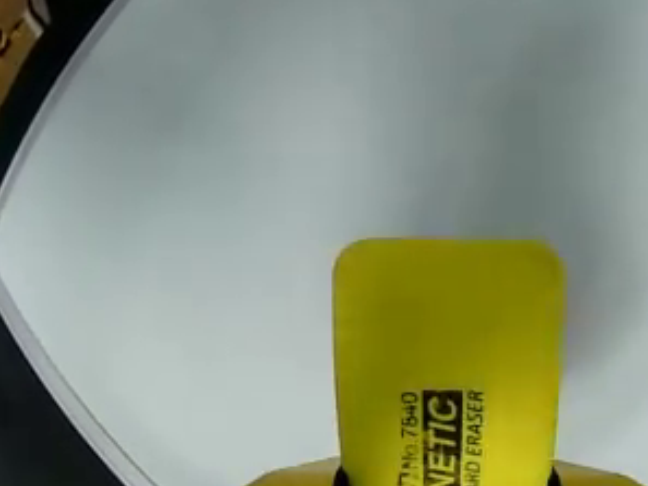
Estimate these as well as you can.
Give me the range from the camera to pixel <402, 90>. I need it in meters.
0.178

Depth order question: does pixel <513, 144> come after pixel <481, 332> going away from the camera?
yes

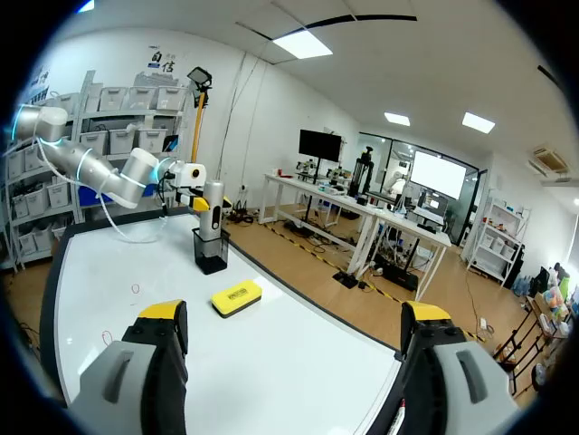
Give me the range from the camera to pixel <303, 120>. I need it in meters.
3.461

Depth order question: does pixel <231, 110> come after pixel <237, 318> going away from the camera?
yes

